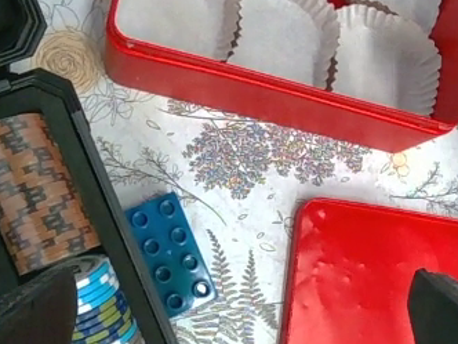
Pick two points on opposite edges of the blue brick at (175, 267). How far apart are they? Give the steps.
Actual size ≈ 6.3 cm
Opposite edges: (148, 199), (192, 307)
Apparent size = sqrt((192 - 148)^2 + (307 - 199)^2) = 117 px
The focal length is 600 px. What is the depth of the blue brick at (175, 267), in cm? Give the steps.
Depth = focal length * actual size / apparent size = 600 * 6.3 / 117 = 32.3 cm
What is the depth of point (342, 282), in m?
0.367
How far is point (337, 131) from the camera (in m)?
0.362
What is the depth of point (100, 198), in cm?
28.8
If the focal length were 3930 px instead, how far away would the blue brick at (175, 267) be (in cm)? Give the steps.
Depth = focal length * actual size / apparent size = 3930 * 6.3 / 117 = 211.6 cm
